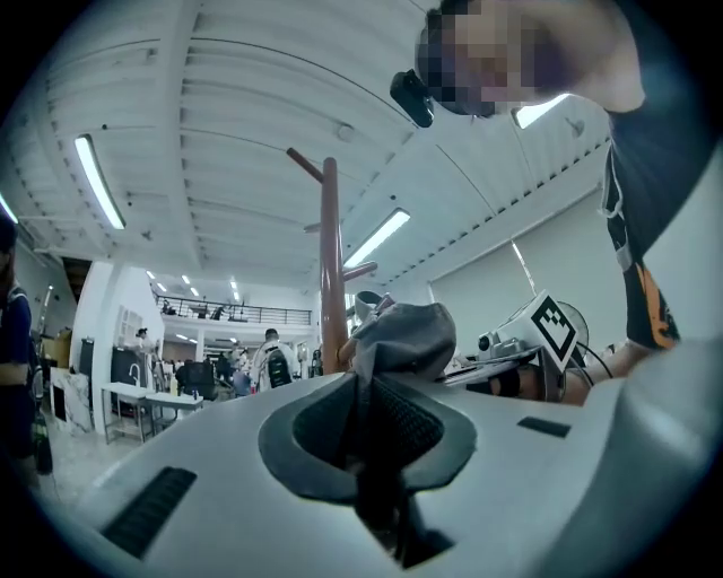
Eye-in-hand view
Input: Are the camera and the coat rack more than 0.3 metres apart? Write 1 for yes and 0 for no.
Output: 0
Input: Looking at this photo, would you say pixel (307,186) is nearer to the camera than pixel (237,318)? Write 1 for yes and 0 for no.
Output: 1
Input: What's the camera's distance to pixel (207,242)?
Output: 1.91 metres.
